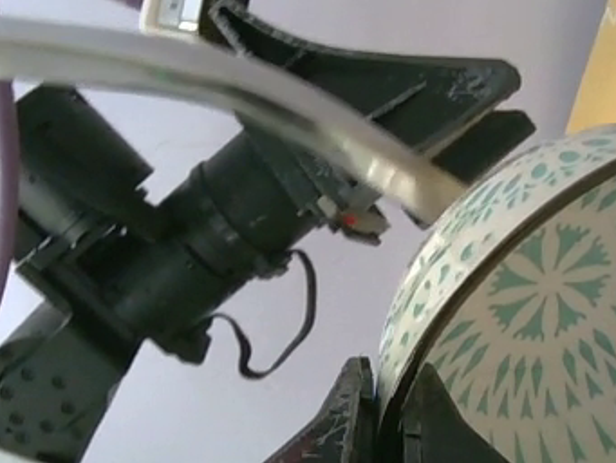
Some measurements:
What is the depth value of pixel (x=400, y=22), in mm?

553mm

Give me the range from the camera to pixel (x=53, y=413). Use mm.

350mm

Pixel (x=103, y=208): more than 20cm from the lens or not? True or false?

true

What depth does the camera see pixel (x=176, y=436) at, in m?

0.727m

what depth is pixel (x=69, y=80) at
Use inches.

7.2in

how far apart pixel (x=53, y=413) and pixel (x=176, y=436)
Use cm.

39.6cm

